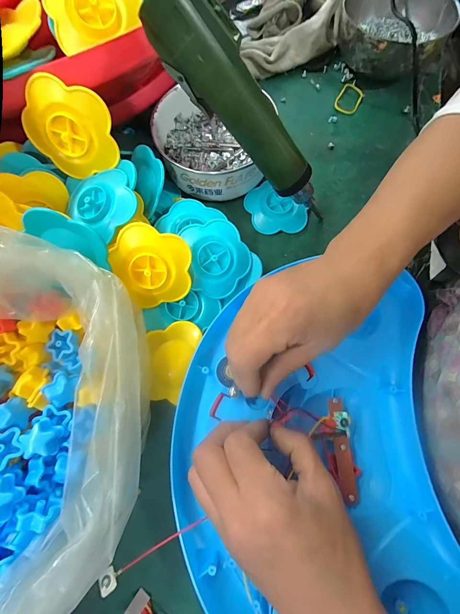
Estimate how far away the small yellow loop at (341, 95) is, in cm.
40.4
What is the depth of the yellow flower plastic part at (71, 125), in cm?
24.8
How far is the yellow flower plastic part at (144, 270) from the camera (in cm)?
26.6
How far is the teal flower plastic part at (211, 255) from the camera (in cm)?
29.2
